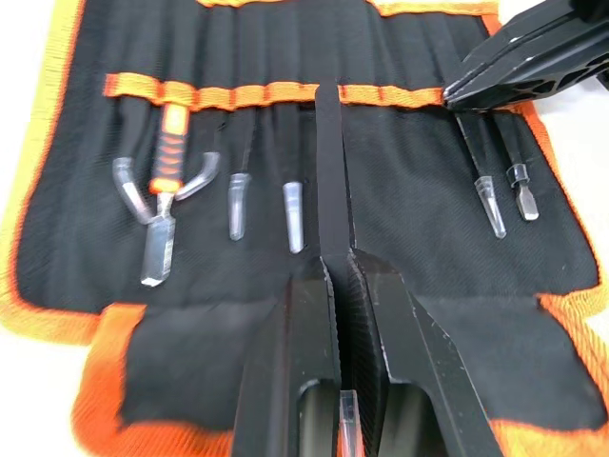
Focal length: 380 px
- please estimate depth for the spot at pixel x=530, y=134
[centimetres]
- Around 16.4 cm.
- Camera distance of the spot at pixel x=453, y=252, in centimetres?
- Around 13.8 cm.
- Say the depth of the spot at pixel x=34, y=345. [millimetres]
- Around 117 mm.
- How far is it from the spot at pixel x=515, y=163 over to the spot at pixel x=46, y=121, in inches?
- Around 7.5 in.
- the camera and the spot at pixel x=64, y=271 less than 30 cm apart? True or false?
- True.
